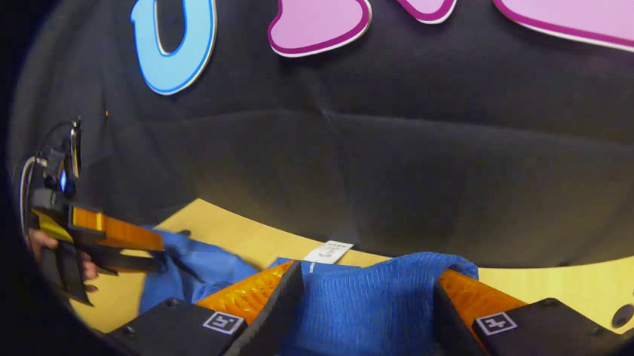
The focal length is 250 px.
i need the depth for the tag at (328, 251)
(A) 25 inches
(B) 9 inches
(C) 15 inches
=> (C)
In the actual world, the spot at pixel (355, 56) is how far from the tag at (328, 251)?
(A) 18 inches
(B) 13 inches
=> (B)
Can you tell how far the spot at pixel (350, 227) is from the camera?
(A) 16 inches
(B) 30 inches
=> (A)
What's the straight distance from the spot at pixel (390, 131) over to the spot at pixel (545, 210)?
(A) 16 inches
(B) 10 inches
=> (B)
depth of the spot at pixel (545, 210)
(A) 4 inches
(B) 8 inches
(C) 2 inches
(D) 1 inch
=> (B)
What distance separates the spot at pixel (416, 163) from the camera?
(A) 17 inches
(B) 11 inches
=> (B)
